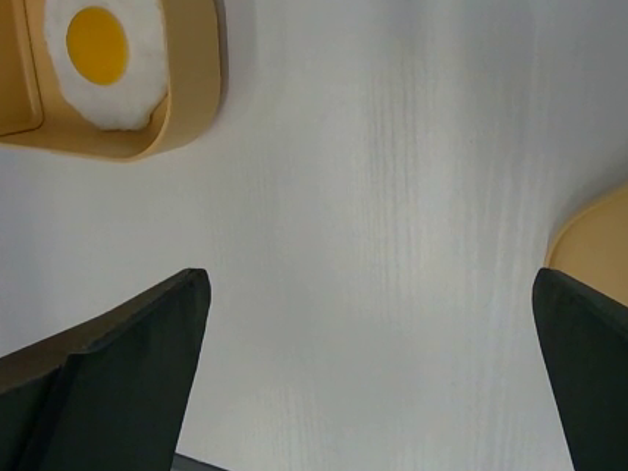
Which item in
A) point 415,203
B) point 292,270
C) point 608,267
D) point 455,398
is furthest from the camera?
point 292,270

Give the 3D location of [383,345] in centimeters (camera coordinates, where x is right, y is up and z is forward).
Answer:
(3.6, -5.6, 29.5)

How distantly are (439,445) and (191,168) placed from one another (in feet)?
0.648

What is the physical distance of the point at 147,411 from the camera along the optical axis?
0.116 meters

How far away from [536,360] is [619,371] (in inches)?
6.86

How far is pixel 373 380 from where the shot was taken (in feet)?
1.004

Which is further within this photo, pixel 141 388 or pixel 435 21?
pixel 435 21

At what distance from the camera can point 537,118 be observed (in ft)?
0.727

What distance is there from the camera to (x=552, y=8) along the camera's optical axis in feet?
0.675

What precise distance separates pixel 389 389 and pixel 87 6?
25.3 cm

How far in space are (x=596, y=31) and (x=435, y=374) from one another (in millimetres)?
175

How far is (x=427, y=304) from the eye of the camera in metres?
0.275

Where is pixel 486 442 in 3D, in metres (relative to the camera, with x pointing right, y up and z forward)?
(0.086, -0.104, 0.284)

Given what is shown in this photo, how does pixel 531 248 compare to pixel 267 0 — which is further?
pixel 267 0

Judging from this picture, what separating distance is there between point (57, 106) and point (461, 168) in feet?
0.785

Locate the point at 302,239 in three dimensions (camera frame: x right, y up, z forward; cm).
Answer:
(-0.5, -0.2, 29.8)

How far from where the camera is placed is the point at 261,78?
0.279 m

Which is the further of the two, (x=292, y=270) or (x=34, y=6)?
(x=34, y=6)

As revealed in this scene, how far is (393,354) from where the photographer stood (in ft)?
0.965

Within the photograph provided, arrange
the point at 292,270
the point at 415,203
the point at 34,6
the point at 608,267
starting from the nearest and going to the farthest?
the point at 608,267
the point at 415,203
the point at 292,270
the point at 34,6

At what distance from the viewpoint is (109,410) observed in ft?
0.328

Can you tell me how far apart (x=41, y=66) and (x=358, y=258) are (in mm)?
216

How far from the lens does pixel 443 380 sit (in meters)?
0.284
